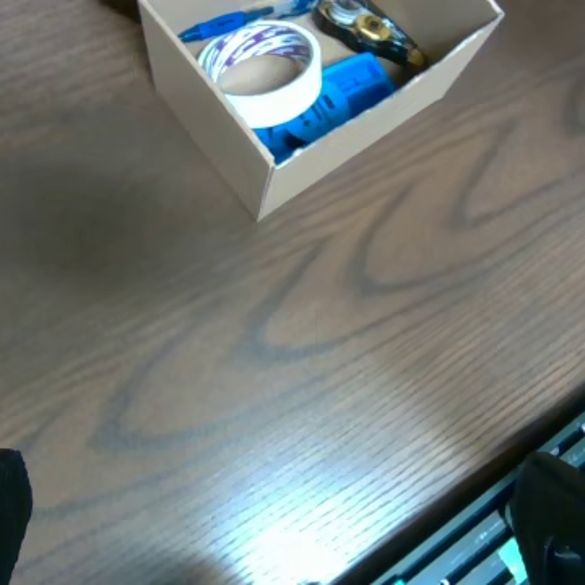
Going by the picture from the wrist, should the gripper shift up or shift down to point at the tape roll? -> In the camera picture, the jaws need to travel toward the tape roll by going up.
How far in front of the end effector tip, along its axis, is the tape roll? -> Depth-wise, along the approach, the tape roll lies in front of the fingers by 37.6 centimetres.
